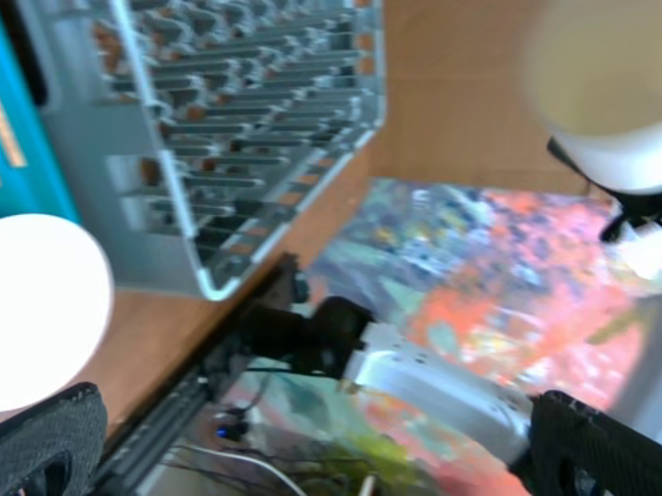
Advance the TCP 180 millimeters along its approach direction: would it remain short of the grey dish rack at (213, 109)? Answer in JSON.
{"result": true}

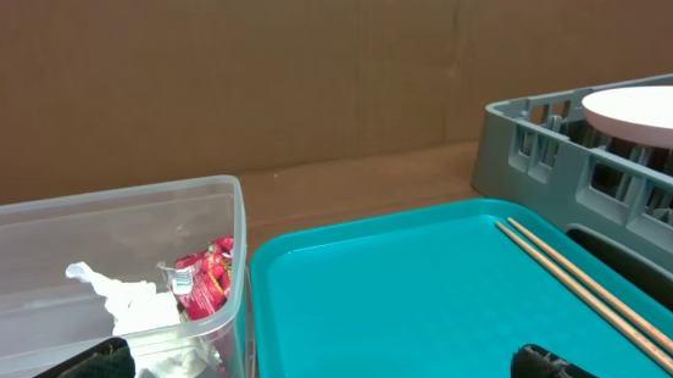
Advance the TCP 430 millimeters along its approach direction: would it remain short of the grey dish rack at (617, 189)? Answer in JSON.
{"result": false}

